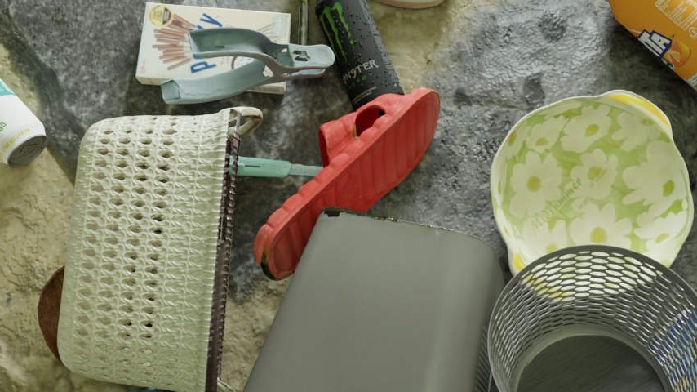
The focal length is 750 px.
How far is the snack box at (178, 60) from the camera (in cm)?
76.6
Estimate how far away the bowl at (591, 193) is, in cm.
72.1
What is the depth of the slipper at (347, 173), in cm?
69.3
